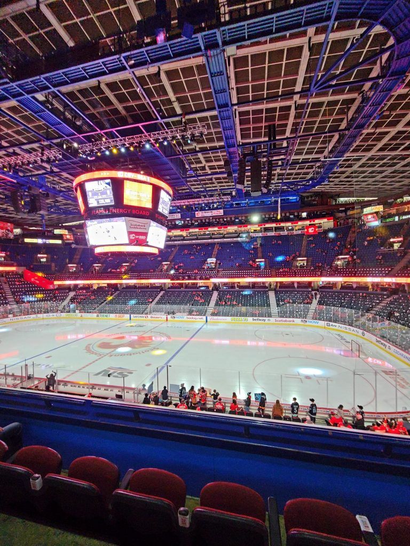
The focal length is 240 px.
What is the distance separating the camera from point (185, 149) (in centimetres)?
1209

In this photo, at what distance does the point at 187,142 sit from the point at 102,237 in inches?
235

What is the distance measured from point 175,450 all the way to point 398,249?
87.2 feet

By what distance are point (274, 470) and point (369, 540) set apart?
2.99 ft

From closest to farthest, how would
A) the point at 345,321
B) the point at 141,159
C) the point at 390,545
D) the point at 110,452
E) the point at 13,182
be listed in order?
the point at 390,545, the point at 110,452, the point at 141,159, the point at 13,182, the point at 345,321

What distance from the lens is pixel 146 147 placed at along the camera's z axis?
1037 cm

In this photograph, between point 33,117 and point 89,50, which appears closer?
point 89,50

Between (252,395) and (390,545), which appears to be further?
(252,395)

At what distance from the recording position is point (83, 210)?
10.7 meters

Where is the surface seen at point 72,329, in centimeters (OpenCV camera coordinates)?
(-1217, 522, 2222)

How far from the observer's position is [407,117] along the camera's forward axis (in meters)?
10.1

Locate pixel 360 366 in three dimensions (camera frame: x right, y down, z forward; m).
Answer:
(7.63, 4.61, 11.91)

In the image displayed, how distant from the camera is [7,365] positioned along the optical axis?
41.6 ft

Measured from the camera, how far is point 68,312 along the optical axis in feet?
95.0

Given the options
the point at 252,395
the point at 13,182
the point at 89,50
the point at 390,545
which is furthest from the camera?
the point at 13,182

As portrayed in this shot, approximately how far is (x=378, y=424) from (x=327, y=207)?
25620mm

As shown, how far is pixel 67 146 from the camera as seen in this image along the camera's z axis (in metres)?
11.1

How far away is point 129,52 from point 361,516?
891cm

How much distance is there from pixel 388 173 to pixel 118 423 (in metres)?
21.8

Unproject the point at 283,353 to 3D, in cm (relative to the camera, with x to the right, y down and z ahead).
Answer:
(453, 466, 1394)

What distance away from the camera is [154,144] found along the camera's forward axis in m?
10.2

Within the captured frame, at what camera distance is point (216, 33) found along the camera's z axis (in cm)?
560

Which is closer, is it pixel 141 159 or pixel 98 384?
pixel 98 384
